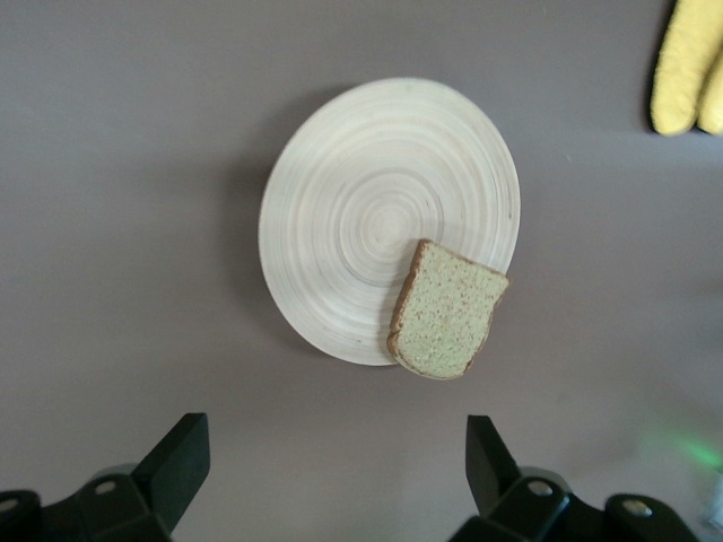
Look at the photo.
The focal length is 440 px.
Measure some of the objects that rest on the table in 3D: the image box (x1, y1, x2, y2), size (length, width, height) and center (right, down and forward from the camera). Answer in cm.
round white plate: [259, 78, 520, 365]; [29.4, 26.0, 3.3]; [3.2, -5.7, 46.9] cm

